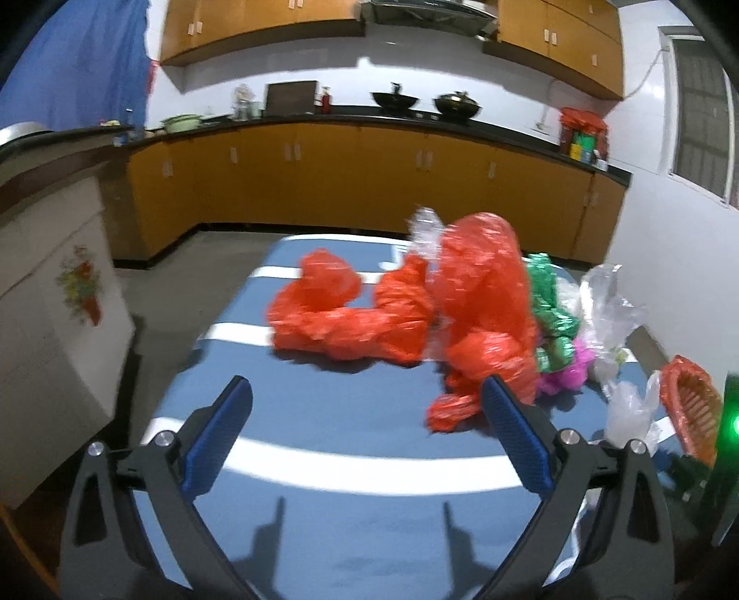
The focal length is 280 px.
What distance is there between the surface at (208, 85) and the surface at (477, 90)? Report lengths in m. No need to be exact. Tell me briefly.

roughly 2.2 m

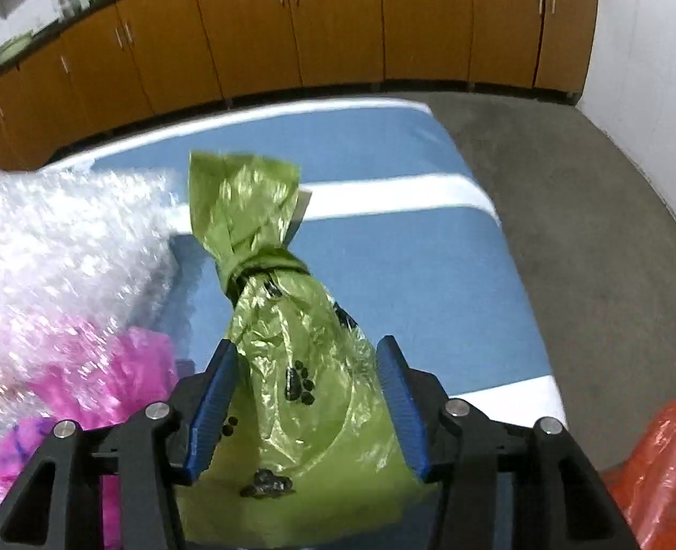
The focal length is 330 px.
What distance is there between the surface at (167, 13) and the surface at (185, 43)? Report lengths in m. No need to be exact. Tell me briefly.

roughly 0.2 m

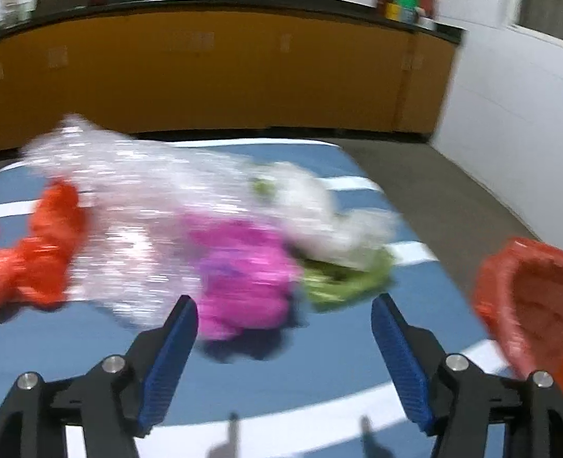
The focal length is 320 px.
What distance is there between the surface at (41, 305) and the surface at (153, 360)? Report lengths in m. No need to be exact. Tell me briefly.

roughly 0.2 m

